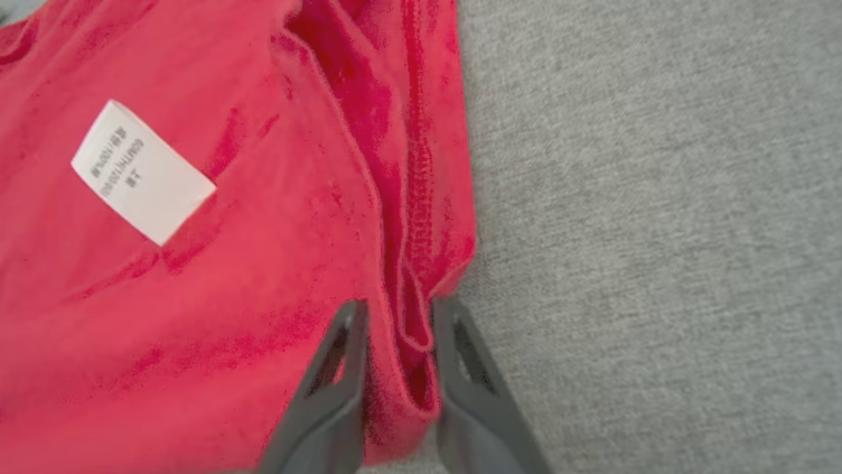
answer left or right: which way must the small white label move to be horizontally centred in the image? Right.
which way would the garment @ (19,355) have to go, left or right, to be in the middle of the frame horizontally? Right.
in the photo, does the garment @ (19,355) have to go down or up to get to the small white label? Up.
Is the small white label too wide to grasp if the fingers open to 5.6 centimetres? No.
